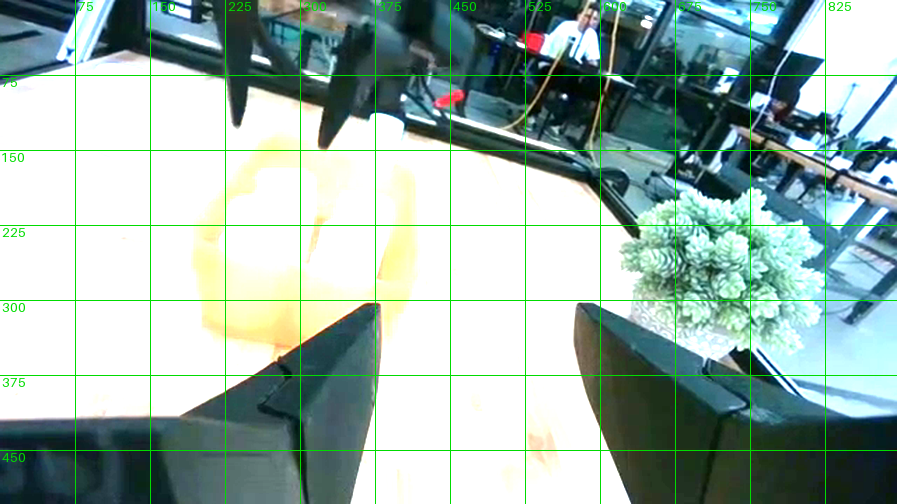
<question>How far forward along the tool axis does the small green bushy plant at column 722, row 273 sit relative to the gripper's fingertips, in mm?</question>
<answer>approx. 215mm</answer>
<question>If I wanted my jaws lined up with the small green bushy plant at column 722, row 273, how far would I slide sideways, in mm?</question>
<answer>right 196mm</answer>
